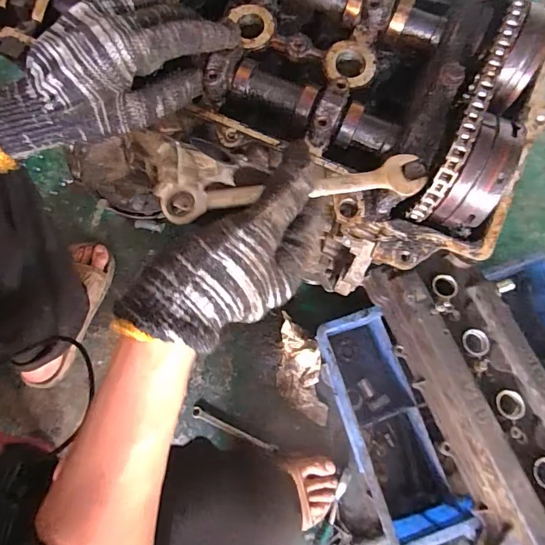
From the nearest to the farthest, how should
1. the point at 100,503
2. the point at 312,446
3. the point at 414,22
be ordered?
the point at 100,503
the point at 414,22
the point at 312,446

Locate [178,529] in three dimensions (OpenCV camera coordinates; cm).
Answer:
(-6.1, 15.5, 28.8)

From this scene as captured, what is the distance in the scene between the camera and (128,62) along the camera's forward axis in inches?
10.35

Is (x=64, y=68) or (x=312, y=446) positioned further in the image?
(x=312, y=446)

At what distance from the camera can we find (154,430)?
0.814 ft

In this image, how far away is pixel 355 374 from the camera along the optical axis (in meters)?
0.789

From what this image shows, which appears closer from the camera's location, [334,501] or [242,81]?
[242,81]

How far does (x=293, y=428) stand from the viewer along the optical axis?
0.765 m

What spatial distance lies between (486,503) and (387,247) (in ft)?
1.623

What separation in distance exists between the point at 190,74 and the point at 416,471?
671 mm

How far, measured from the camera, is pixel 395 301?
68.3 centimetres

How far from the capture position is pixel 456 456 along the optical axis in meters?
0.664

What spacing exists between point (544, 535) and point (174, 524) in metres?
0.511

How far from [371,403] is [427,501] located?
155 millimetres

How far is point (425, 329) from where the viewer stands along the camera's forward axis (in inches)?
25.49

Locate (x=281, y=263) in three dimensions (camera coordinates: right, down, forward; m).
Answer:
(0.004, -0.008, 0.264)

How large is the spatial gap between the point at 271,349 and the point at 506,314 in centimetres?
36.9

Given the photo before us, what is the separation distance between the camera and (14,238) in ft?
1.409

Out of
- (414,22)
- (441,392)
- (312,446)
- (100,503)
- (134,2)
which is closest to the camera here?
(100,503)

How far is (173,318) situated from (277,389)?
0.570 metres

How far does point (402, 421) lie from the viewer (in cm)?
75.7

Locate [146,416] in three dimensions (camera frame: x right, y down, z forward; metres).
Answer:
(-0.070, 0.076, 0.244)

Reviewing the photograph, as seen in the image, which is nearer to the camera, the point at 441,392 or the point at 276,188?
the point at 276,188
